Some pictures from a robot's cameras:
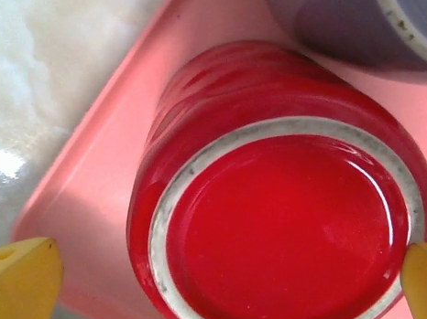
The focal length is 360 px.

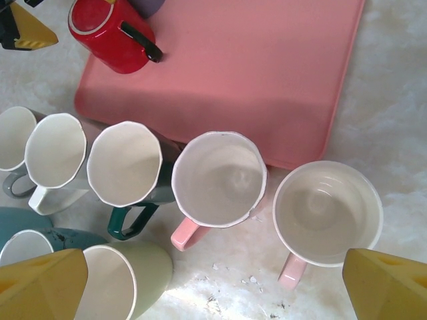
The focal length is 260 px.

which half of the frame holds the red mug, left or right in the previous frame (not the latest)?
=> right
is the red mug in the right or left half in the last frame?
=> left
